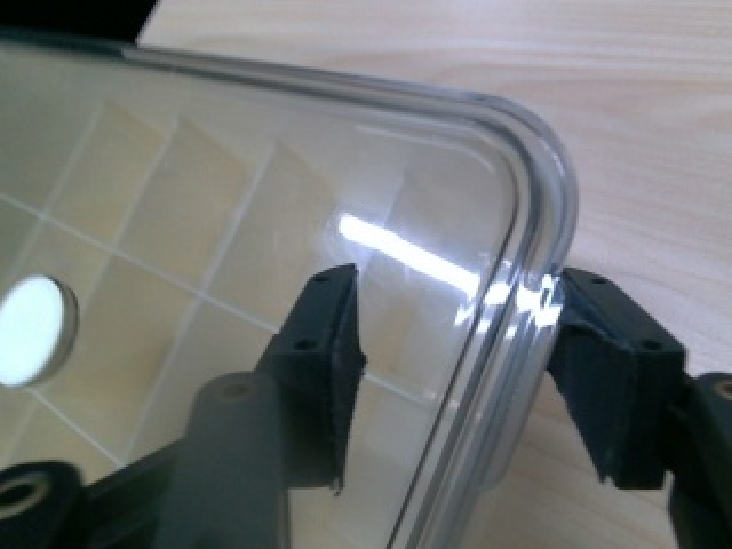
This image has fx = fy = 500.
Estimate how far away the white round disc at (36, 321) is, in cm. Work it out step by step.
Actual span ≈ 3.6 cm
Edge pixels: (5, 386), (58, 279)
Span in pixels = √((58 − 5)² + (386 − 279)²) = 119 px
Depth = focal length × actual span / span in pixels = 500 × 3.6 / 119 = 15.1 cm
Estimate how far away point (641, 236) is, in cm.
17.6
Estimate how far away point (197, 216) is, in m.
0.225
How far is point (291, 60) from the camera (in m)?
0.267
